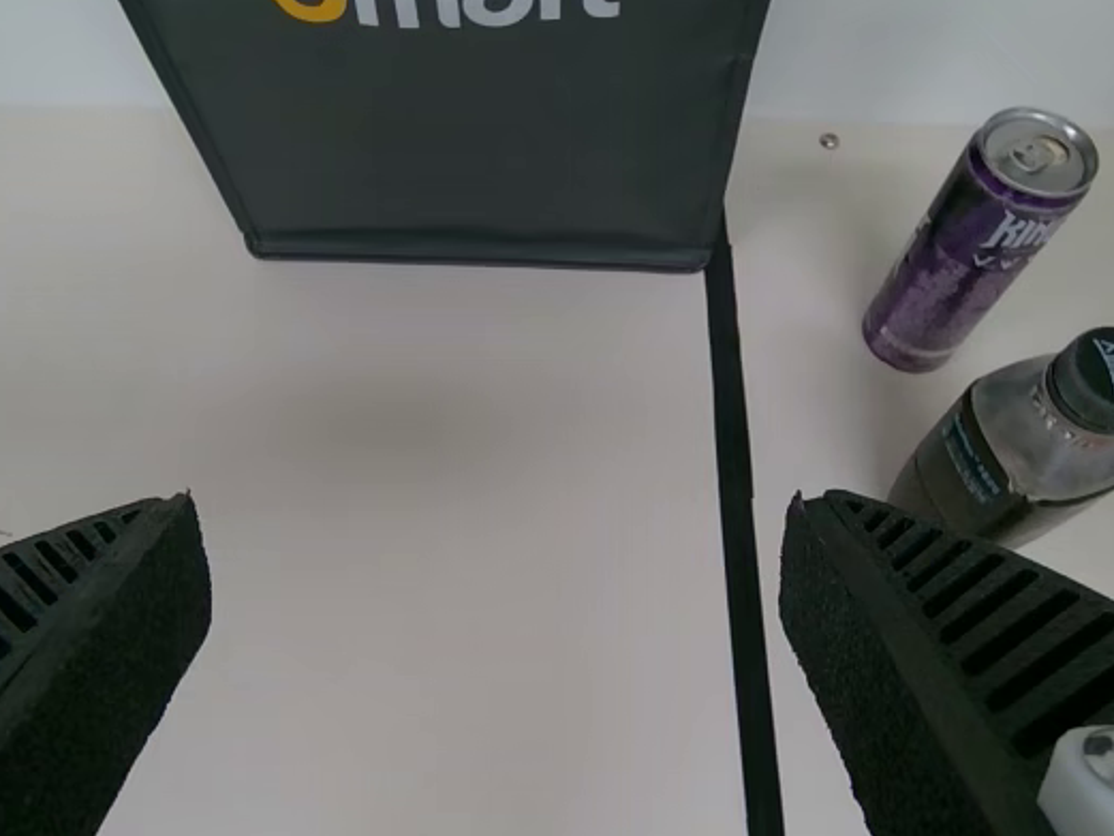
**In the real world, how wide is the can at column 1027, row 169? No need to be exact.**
About 0.05 metres.

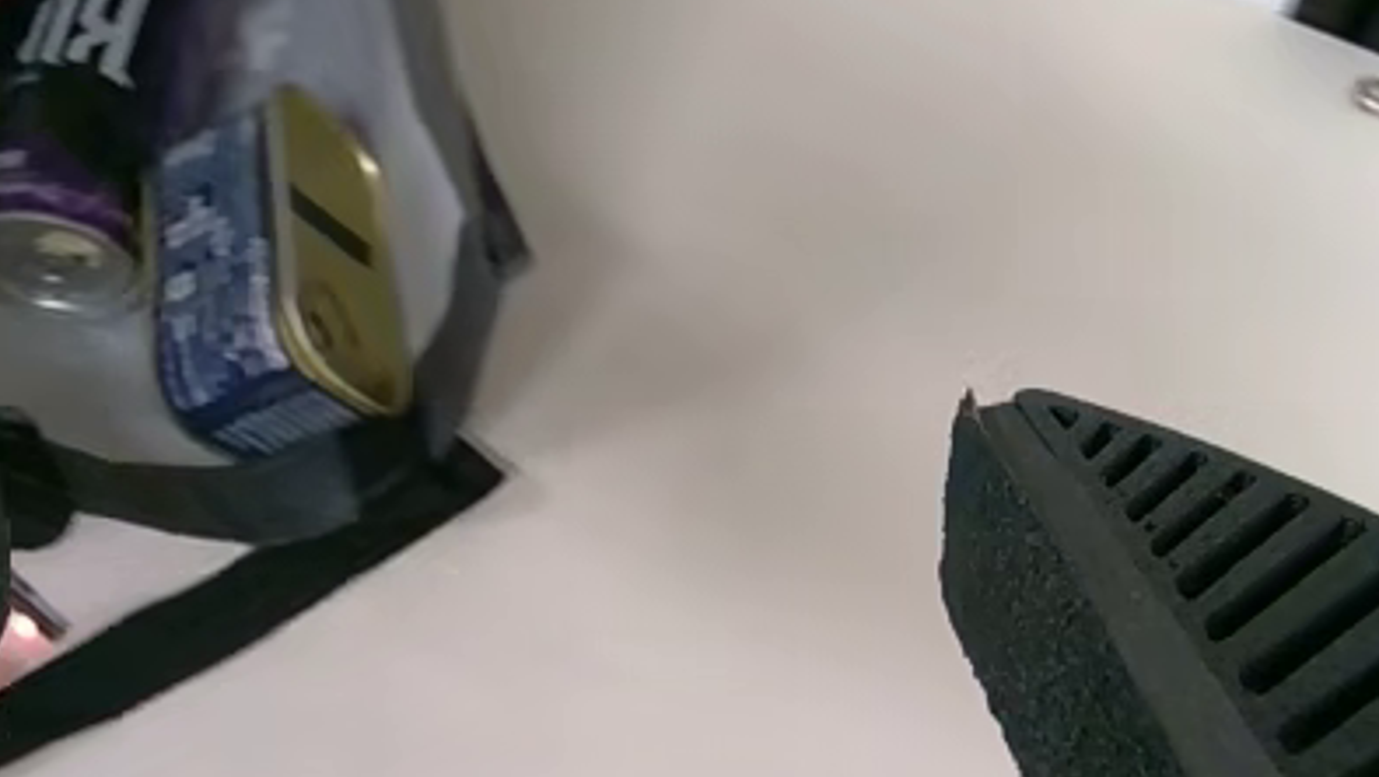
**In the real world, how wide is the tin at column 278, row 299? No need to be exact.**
About 0.07 metres.

